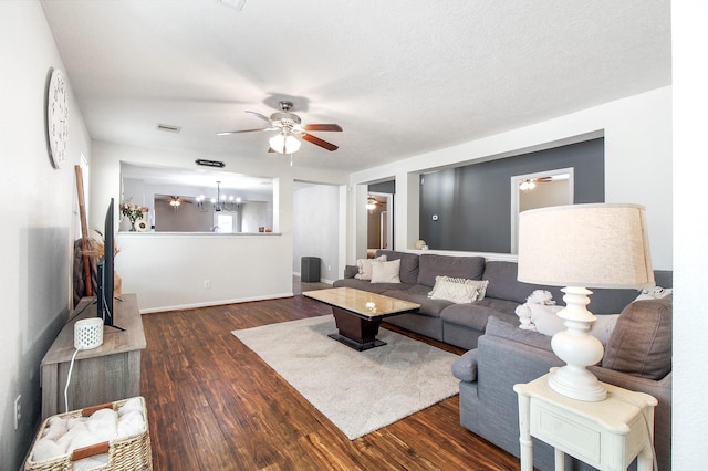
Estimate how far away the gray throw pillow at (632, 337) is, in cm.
134.8
